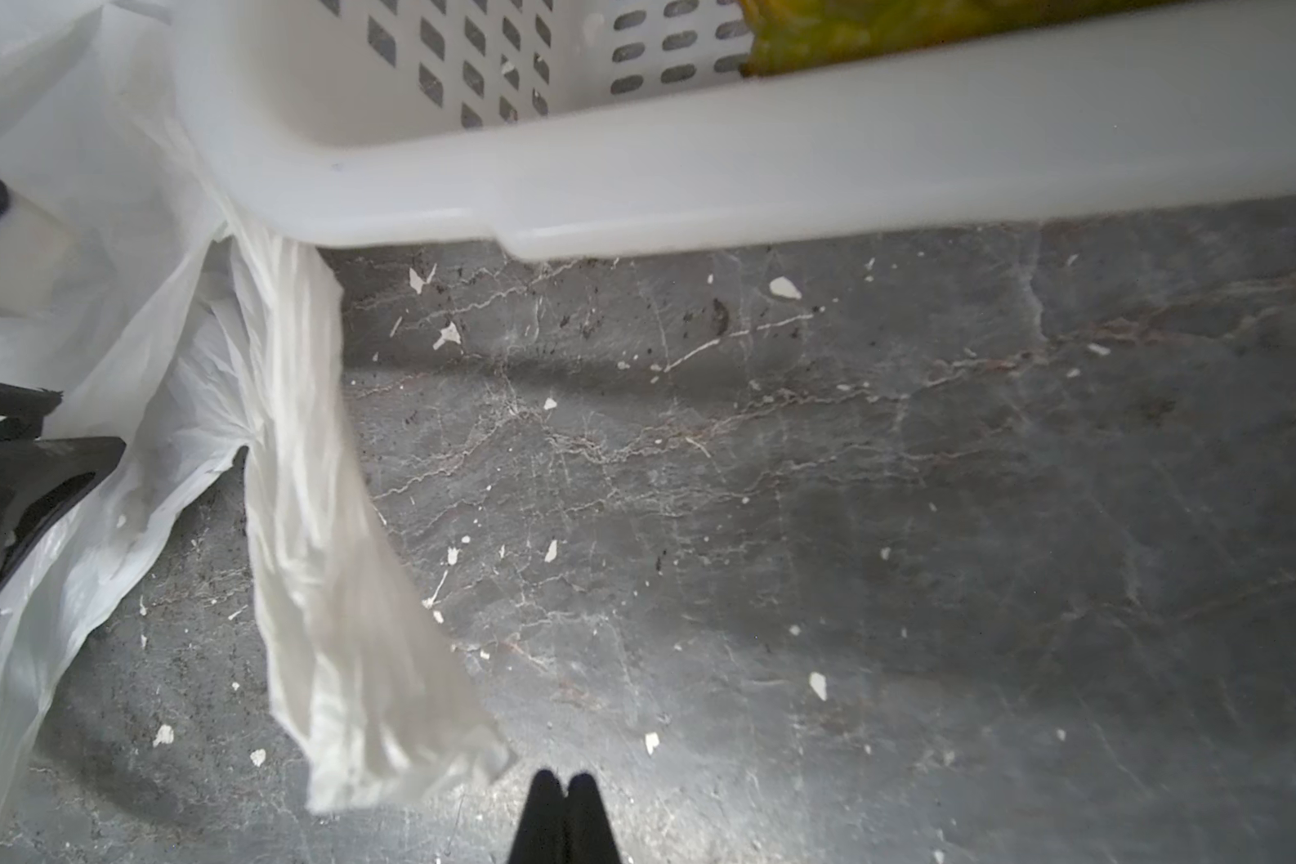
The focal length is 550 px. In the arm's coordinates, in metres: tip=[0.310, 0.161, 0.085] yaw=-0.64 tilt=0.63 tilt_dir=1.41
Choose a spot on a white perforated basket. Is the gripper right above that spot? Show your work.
White perforated basket: at (621, 149)
Going straight down, the gripper lands at: (657, 686)
Gap right in the picture ≈ 0.015 m (measured parallel to the ground, though from here the point appears left of the landing spot)
Gap up in the picture ≈ 0.087 m
Picture right, in the arm's axes = (cos(yaw), sin(yaw)) = (cos(-0.64), sin(-0.64)) = (0.802, -0.597)
Picture up, in the arm's axes = (-sin(yaw), cos(yaw)) = (0.597, 0.802)
Move = gap right × picture right + gap up × picture up = 0.015 × (0.802, -0.597) + 0.087 × (0.597, 0.802) = (0.064, 0.061) m
Goal = tip + move = (0.310, 0.161) + (0.064, 0.061) = (0.374, 0.222) m
Distance to move = √(0.064² + 0.061²) = 0.088 m
Lined up (within 0.02 m)? 0.088 ≥ 0.02, so no
